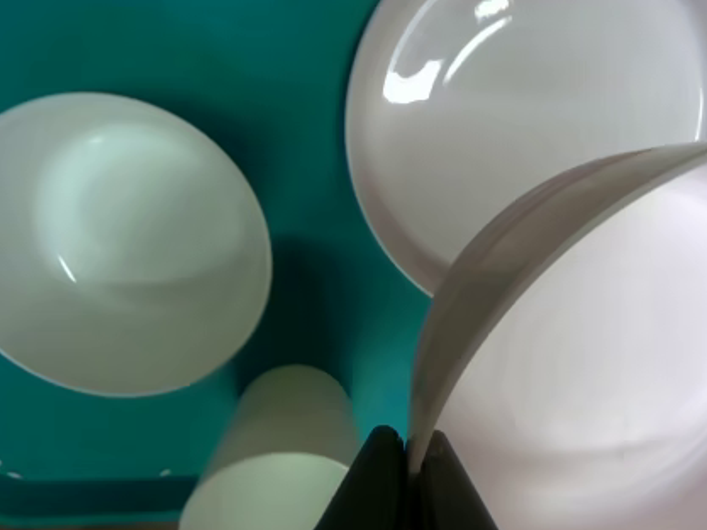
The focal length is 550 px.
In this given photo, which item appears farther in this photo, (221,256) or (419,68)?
(221,256)

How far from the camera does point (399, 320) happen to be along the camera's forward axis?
0.28m

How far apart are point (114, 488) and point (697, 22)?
36.7 cm

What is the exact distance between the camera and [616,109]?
0.816ft

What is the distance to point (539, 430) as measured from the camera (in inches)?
5.26

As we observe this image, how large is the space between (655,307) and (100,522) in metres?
0.29

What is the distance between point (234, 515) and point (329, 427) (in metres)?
0.05

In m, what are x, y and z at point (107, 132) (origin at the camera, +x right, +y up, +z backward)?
(-0.104, 0.056, -0.244)

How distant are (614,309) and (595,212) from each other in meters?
0.07

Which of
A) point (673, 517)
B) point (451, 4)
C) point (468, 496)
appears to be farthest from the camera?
point (451, 4)

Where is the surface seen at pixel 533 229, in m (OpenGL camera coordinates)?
(0.029, 0.006, -0.086)

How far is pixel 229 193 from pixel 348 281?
0.07 meters

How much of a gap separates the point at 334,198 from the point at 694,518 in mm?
187

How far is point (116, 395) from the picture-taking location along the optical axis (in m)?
0.23

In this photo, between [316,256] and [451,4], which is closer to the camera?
[451,4]

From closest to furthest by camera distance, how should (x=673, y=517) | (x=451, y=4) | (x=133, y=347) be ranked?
(x=673, y=517), (x=451, y=4), (x=133, y=347)

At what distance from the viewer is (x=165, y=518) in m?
0.30

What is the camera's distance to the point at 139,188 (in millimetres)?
254

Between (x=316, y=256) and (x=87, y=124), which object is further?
(x=316, y=256)

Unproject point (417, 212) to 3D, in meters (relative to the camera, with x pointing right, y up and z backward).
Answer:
(0.031, 0.025, -0.259)

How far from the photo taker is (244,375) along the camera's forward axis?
0.941 feet

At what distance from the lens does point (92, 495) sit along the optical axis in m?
0.30

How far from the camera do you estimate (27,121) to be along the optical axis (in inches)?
8.29
